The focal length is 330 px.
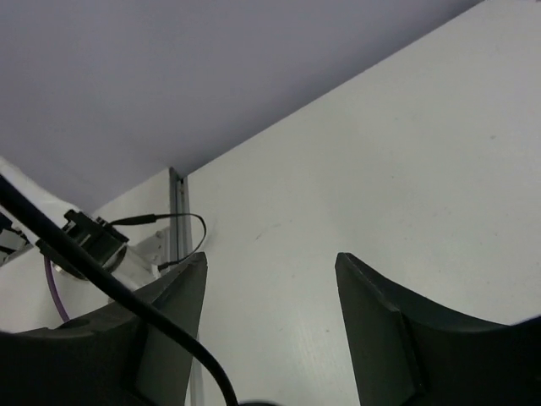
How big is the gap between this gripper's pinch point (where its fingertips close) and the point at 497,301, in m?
0.270

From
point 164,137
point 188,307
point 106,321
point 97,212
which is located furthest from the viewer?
point 97,212

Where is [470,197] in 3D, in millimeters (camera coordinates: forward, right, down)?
(383, 227, -9)

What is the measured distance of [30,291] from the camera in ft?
2.256

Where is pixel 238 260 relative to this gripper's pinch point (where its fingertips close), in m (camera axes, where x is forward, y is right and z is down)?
(0.336, -0.050, 0.058)

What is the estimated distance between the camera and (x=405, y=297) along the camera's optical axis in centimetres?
9.0

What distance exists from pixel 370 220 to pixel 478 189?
0.418 feet

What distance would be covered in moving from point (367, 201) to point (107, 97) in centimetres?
50.4

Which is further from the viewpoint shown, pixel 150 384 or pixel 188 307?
pixel 188 307

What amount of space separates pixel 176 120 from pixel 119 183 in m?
0.203

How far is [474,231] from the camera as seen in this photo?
0.356m

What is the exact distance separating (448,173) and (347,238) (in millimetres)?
150

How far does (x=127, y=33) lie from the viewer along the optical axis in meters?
0.553

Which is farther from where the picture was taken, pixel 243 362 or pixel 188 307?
pixel 243 362

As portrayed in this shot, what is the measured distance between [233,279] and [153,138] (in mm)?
378

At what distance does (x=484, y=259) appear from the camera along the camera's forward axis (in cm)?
33.4

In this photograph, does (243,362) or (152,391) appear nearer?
(152,391)

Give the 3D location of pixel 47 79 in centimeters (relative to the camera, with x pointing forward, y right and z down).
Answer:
(57.0, -39.4, -21.9)

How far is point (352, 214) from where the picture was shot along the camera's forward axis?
44.4 centimetres

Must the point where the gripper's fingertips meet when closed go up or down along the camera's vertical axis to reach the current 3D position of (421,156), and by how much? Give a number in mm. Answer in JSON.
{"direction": "up", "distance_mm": 90}

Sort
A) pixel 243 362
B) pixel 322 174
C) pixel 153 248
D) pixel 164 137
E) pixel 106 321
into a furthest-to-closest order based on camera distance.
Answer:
pixel 164 137 → pixel 153 248 → pixel 322 174 → pixel 243 362 → pixel 106 321

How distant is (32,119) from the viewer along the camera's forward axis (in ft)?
1.994

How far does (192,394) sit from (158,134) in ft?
1.612

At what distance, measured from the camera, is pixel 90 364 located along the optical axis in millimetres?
55

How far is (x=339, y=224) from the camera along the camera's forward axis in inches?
17.45

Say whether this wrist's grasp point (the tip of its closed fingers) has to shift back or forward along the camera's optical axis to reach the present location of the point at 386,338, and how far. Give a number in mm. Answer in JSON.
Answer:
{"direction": "back", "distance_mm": 64}

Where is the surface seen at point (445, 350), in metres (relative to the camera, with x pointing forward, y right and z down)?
(0.056, 0.029, 0.024)
